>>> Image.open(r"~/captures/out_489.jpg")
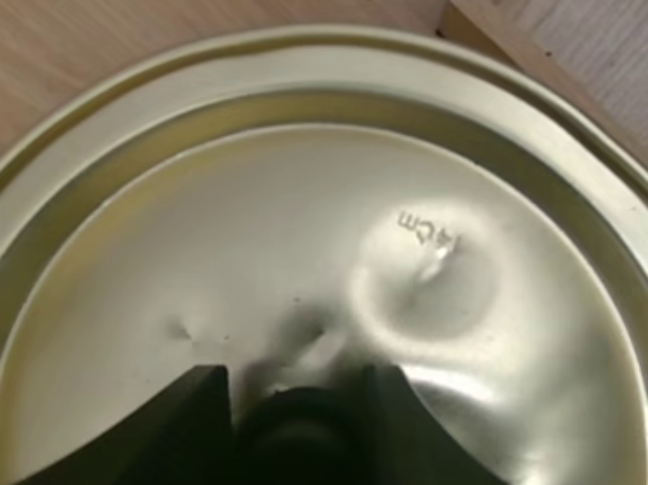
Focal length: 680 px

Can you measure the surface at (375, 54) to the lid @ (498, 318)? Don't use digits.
Two inches.
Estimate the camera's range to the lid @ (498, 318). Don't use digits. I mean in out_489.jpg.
Five inches.
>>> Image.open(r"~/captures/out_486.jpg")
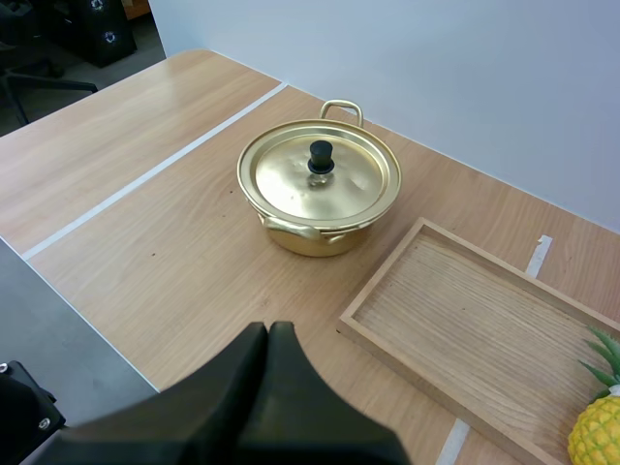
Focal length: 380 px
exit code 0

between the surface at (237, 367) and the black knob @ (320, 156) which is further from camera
The black knob @ (320, 156).
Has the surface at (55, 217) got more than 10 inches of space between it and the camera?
Yes.
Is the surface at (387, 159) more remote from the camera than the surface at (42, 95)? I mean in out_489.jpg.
No.
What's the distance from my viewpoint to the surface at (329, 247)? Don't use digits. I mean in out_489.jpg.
Five inches.
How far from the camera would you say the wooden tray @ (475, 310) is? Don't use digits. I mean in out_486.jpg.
Fifteen inches.
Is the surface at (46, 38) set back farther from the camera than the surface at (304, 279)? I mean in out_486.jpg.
Yes.
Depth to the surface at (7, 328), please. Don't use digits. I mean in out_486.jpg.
Forty-four inches.
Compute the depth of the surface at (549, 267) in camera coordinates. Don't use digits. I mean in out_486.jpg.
Sixteen inches.
